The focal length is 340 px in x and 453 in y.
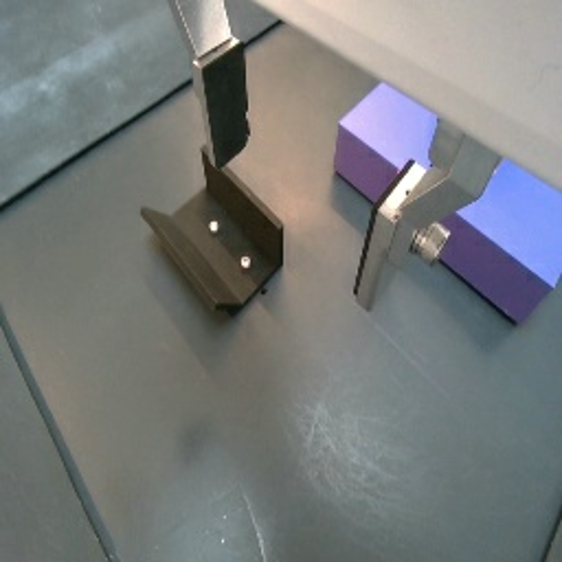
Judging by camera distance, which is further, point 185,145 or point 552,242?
point 185,145

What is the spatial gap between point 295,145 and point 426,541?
0.340 m

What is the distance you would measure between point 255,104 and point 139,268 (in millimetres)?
237

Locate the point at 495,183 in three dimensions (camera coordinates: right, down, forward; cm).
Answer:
(21.5, -7.1, 33.1)

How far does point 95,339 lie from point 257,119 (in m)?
0.285

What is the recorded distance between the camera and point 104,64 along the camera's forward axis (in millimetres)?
436

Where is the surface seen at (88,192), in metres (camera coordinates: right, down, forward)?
(-0.219, -0.078, 0.402)

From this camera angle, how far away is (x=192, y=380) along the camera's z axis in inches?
11.96

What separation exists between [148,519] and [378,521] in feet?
0.572

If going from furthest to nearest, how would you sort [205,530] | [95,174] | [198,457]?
[95,174] > [198,457] > [205,530]

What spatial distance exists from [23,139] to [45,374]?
224 mm

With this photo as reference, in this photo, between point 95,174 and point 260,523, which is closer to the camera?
point 260,523

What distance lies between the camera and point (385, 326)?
1.069ft

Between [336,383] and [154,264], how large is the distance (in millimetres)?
205

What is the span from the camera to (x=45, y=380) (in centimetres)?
30.3

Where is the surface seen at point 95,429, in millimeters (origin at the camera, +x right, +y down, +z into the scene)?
(-151, 94, 286)

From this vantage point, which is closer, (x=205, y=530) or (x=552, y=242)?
(x=205, y=530)

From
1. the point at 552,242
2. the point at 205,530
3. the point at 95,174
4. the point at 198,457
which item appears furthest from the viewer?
the point at 95,174

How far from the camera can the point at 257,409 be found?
293mm

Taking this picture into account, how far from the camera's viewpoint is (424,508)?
0.854 ft

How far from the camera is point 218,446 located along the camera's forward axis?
0.280 meters

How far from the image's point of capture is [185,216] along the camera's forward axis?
37.6 centimetres

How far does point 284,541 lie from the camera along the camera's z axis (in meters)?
0.252
